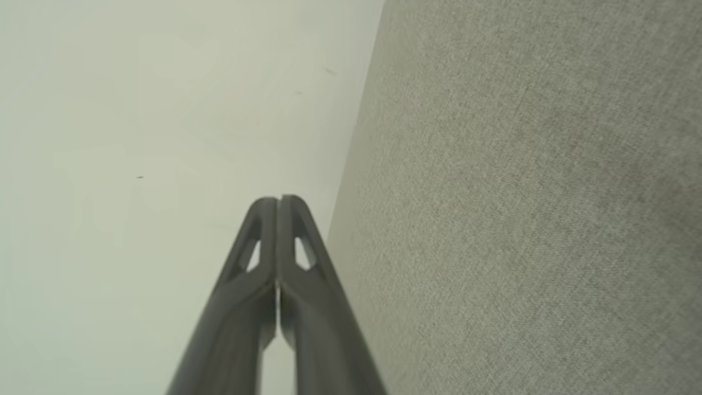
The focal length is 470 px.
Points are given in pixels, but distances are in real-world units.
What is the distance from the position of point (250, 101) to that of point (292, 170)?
11.9cm

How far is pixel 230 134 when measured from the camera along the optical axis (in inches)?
23.91

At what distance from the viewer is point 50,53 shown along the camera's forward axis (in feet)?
1.658

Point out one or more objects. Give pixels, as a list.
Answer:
- grey fabric [638, 181]

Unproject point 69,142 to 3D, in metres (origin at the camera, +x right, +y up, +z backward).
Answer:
(-0.358, 0.068, -0.553)

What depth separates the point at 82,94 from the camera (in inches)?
21.22

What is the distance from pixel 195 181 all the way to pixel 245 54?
0.196 metres

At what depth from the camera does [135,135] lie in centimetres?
58.0

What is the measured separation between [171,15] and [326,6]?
0.184 metres

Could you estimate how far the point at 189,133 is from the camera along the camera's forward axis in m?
0.594

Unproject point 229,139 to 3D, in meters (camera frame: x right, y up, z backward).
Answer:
(-0.163, 0.077, -0.611)

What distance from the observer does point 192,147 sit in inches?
23.90

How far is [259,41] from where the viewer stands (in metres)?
0.546

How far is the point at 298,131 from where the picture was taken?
2.043 feet
